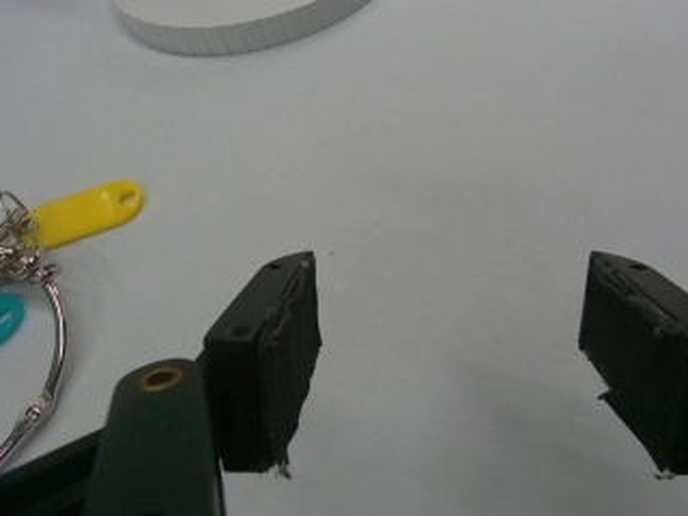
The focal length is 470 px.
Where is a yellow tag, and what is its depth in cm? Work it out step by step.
Position in the image: (89, 211)
Opposite edges: (34, 230), (142, 194)
Span in the image = √((142 − 34)² + (230 − 194)²) = 114 px
Actual span ≈ 4.3 cm
Depth = focal length × actual span / span in the image = 470 × 4.3 / 114 = 17.7 cm
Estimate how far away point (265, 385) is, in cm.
6.9
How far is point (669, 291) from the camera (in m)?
0.080
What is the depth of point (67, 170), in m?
0.206
